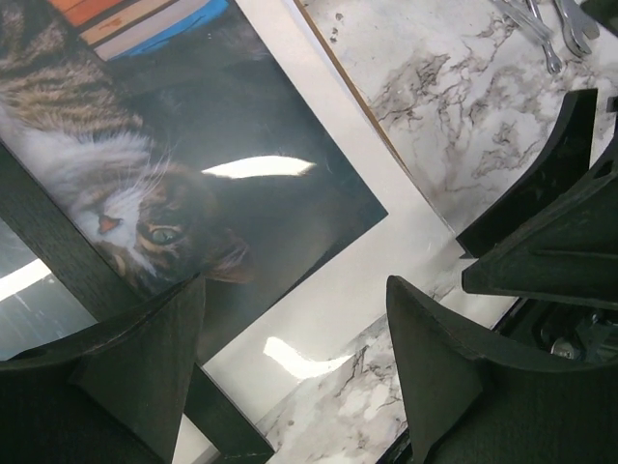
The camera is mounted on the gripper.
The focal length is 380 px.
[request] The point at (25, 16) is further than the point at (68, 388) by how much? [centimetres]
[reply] 12.7 centimeters.
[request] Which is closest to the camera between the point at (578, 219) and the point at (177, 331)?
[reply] The point at (177, 331).
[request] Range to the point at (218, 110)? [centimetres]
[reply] 23.1 centimeters.
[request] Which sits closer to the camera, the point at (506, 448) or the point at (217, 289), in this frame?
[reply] The point at (506, 448).
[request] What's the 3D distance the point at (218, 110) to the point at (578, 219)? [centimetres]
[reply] 20.1 centimeters.
